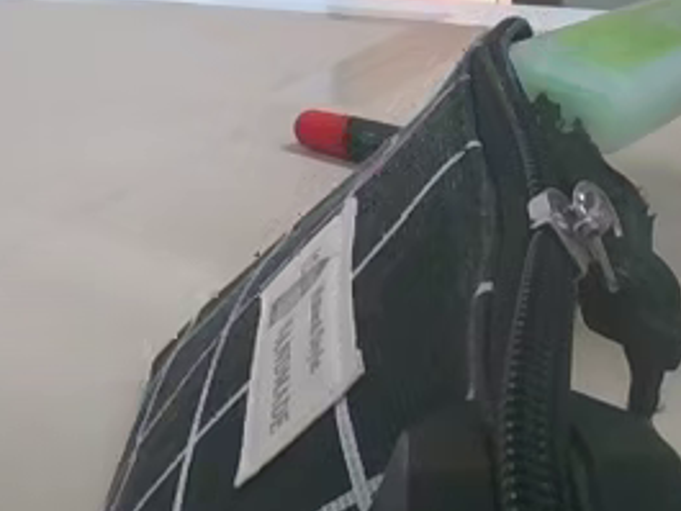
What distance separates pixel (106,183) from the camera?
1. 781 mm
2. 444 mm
2
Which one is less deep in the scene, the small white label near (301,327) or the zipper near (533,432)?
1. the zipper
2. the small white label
1
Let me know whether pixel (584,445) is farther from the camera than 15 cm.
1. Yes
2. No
2
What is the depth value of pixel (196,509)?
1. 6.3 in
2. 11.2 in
1
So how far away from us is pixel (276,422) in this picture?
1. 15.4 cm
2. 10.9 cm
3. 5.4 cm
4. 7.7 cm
1
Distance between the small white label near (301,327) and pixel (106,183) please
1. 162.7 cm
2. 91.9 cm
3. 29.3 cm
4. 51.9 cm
3
